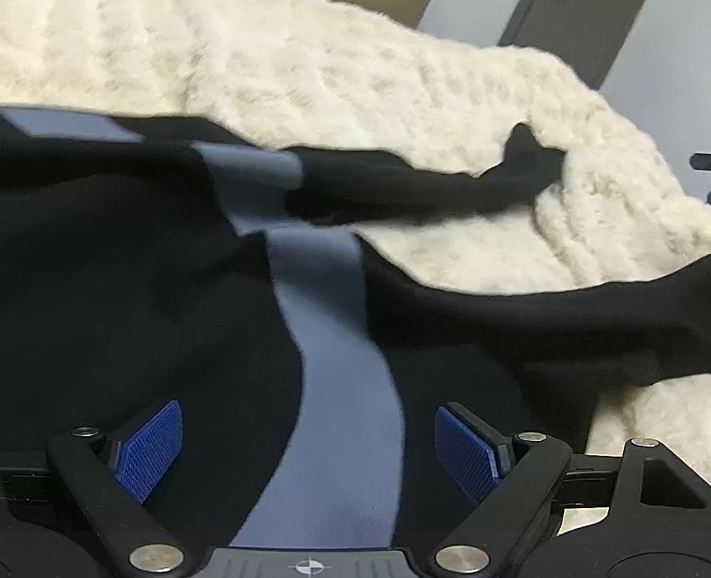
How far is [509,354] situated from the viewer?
0.222m

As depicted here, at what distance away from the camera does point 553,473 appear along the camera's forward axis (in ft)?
0.288

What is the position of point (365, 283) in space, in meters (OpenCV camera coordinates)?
(0.004, -0.002, 0.208)

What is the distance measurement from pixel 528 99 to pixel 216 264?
89.5cm

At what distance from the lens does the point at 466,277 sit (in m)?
0.328

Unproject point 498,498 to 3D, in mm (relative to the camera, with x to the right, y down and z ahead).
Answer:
(25, 35, 80)

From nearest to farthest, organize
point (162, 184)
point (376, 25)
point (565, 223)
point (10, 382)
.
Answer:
point (10, 382) → point (162, 184) → point (565, 223) → point (376, 25)

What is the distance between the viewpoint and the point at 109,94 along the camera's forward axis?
1.055 ft

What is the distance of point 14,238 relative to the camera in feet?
0.482

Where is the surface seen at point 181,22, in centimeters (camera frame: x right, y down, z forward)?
(-19.0, -30.2, 50.1)

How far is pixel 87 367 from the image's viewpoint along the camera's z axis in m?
0.146

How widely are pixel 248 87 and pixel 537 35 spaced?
2209 millimetres

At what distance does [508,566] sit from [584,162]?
620mm

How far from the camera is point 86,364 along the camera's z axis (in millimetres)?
146

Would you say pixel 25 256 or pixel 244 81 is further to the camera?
pixel 244 81

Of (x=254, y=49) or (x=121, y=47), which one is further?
(x=254, y=49)

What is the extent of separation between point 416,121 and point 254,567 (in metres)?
0.538

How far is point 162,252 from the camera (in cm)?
18.6

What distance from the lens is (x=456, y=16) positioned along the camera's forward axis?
1951 mm

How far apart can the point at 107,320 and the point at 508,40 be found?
2.382 m

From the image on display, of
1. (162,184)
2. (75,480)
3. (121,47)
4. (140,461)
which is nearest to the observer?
(75,480)

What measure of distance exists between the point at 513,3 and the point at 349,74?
1940mm
